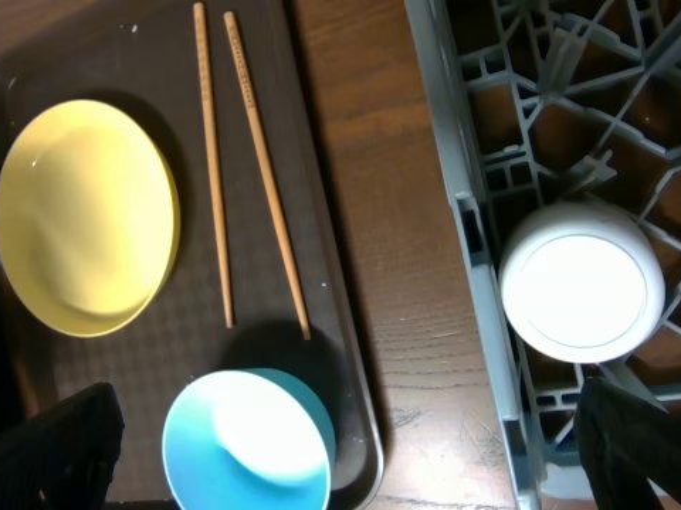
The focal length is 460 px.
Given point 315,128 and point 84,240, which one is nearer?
point 315,128

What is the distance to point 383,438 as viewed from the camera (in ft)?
1.01

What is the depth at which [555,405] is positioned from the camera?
10.42 inches

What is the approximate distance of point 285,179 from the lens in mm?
319

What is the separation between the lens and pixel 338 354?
0.31 metres

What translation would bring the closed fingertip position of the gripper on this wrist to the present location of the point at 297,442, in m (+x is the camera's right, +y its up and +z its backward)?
(-0.030, -0.098, -0.230)

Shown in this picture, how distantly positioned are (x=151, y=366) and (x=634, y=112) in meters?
0.37

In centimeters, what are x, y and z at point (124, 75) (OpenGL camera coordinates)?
(-17.0, 14.1, -35.8)

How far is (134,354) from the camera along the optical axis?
0.37 m

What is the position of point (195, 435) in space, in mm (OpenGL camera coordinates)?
(-107, -133, -337)

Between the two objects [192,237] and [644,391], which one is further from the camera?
[192,237]

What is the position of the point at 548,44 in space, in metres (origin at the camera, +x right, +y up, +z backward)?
(0.115, 0.117, -0.254)

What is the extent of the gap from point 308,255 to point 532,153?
15.4cm

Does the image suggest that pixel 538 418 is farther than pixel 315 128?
No

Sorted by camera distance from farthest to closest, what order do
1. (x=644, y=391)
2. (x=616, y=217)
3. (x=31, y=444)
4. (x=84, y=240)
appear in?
(x=84, y=240) → (x=644, y=391) → (x=616, y=217) → (x=31, y=444)

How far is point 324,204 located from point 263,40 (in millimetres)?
125

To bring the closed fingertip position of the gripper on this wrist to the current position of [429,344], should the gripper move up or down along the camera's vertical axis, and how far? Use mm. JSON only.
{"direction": "down", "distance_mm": 23}

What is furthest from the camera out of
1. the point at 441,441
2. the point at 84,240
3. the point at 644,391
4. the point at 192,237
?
the point at 84,240

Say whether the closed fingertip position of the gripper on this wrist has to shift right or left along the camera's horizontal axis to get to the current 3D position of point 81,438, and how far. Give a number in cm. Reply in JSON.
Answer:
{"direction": "left", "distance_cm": 4.6}

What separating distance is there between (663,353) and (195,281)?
0.30 meters

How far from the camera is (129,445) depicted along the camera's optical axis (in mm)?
376

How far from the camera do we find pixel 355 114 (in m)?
0.30

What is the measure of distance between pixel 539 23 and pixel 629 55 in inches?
1.95

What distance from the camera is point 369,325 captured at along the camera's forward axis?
1.007ft

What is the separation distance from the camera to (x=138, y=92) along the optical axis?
0.35 metres

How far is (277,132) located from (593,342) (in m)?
0.23

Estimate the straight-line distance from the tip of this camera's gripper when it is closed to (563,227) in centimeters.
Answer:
12.6
